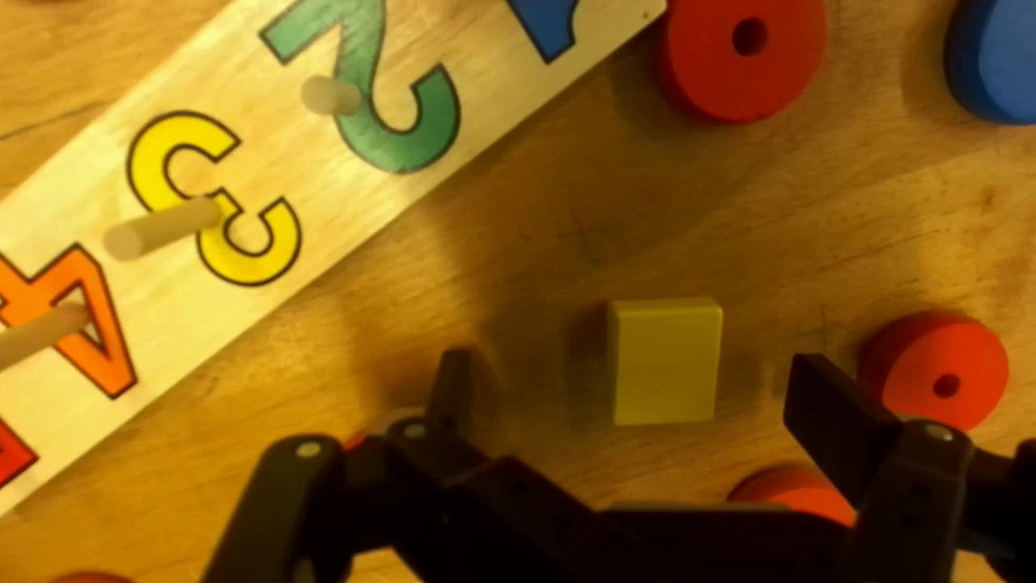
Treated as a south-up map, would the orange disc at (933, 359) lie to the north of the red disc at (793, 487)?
no

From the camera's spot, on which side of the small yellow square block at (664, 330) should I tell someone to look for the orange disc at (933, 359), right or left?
right

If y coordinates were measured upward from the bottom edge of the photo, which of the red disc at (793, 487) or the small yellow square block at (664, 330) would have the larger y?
the small yellow square block

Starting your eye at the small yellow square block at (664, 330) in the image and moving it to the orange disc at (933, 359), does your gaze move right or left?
right

